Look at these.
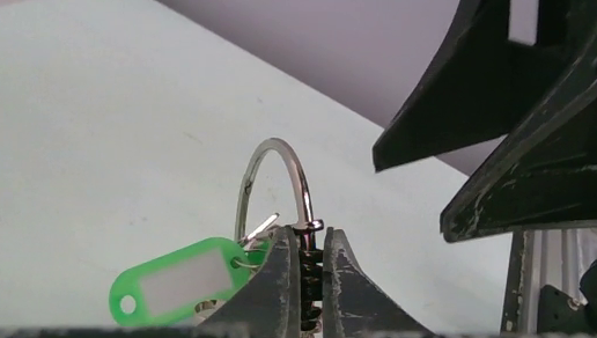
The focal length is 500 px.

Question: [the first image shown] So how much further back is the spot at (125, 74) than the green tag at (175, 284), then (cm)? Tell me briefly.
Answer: Roughly 43.5 centimetres farther from the camera.

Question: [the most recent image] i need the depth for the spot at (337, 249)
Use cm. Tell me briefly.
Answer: 12.1 centimetres.

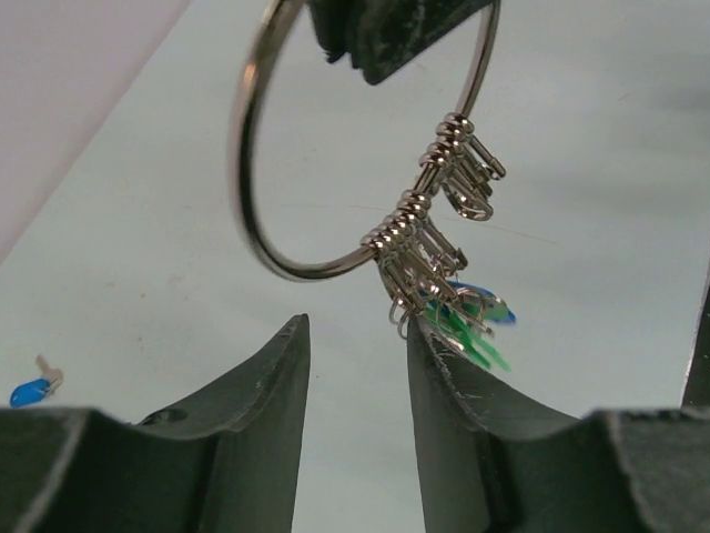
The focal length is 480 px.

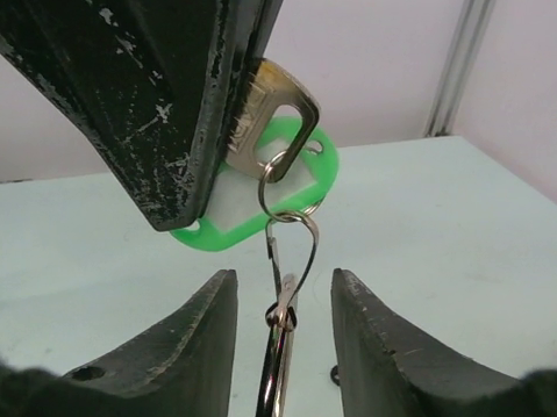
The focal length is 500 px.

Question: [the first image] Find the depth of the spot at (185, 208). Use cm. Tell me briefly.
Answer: Estimated at 47.9 centimetres.

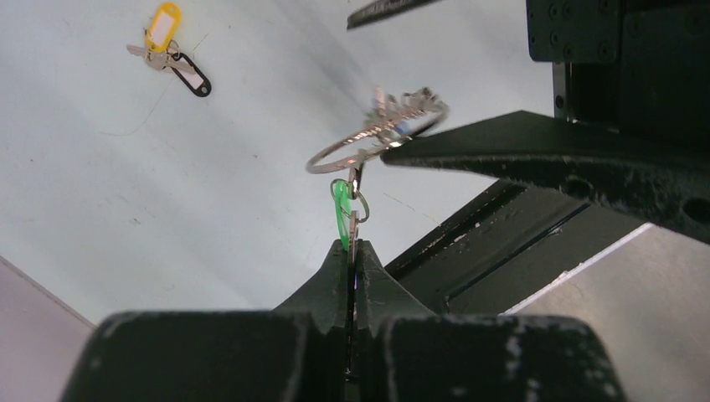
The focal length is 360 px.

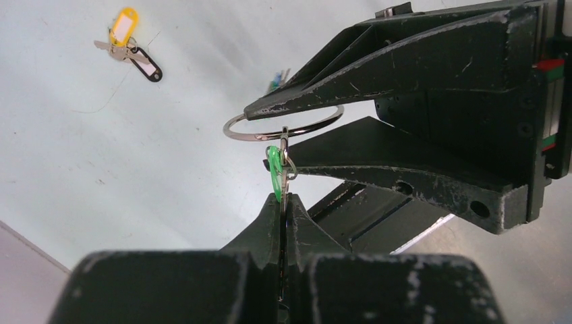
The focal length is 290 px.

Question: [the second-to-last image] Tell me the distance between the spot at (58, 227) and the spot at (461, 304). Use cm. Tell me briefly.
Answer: Estimated: 49.9 centimetres.

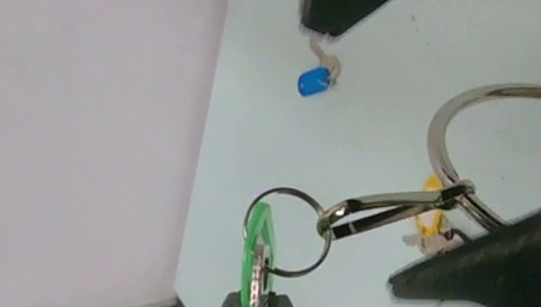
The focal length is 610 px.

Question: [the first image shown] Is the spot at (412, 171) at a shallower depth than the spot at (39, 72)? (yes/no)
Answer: no

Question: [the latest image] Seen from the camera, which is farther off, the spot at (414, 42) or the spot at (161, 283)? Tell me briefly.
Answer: the spot at (161, 283)

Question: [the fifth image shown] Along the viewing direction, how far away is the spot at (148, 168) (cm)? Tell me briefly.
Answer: Depth: 41.9 centimetres.

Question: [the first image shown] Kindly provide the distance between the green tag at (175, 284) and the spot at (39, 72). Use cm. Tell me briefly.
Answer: About 47.6 centimetres.

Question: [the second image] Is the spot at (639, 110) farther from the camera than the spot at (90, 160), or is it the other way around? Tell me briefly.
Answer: The spot at (90, 160) is the more distant one.

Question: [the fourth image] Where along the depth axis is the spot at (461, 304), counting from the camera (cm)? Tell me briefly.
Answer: Close to 44.0 centimetres.

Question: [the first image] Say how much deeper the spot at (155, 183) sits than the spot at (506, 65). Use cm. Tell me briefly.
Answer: Around 25.0 centimetres deeper.

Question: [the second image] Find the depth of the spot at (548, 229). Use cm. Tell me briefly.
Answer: About 36.5 centimetres from the camera.

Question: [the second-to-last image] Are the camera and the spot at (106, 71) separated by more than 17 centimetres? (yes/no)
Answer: yes

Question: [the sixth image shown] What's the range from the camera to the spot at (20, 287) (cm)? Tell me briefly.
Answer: It's roughly 74.9 centimetres from the lens.

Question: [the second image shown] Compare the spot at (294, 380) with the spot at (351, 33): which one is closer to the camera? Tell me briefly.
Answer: The spot at (351, 33) is closer to the camera.

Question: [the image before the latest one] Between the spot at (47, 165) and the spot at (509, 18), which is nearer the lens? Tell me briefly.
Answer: The spot at (509, 18) sits closer.

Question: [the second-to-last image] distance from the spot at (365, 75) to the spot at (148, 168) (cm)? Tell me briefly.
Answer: Estimated: 38.4 centimetres.

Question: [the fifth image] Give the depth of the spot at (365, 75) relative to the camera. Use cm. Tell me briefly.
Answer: Depth: 11.8 centimetres.

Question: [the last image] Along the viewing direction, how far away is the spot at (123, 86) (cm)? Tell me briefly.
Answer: Around 69.9 centimetres.

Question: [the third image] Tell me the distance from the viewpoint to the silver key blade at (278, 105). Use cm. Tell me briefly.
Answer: Depth: 10.3 centimetres.

